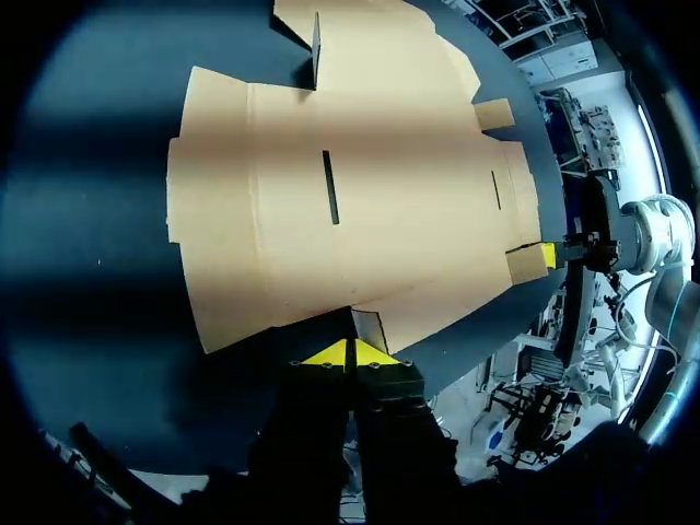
pixel (x=508, y=242) vs pixel (x=443, y=160) farther: Pixel (x=508, y=242)
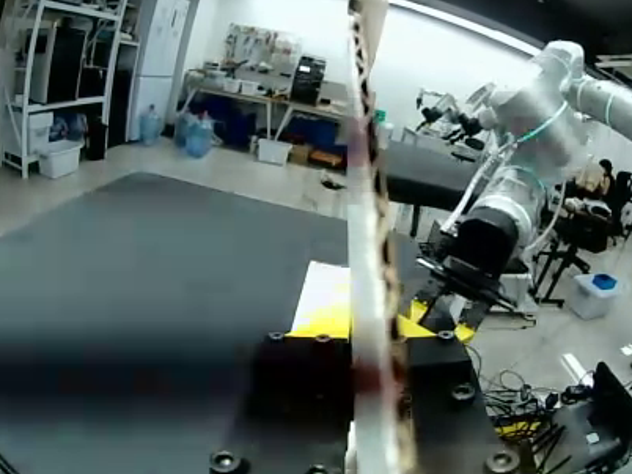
pixel (x=142, y=99) vs pixel (x=124, y=166) farther: Pixel (x=142, y=99)
